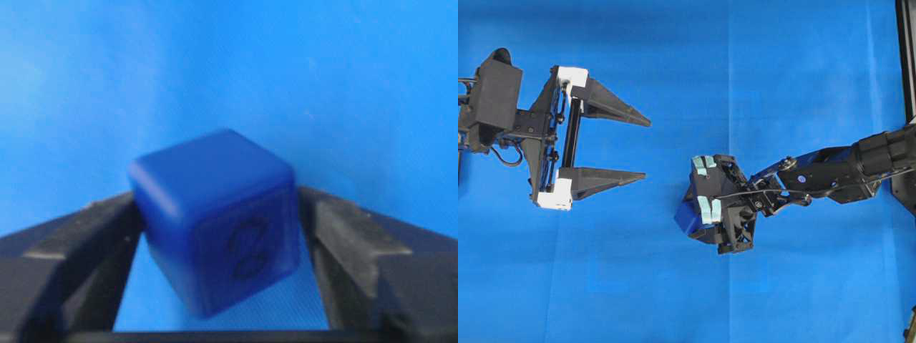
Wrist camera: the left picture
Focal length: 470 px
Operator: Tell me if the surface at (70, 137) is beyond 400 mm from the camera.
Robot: Nope.
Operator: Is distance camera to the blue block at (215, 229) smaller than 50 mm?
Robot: Nope.
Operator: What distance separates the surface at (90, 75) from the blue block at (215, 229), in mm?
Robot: 124
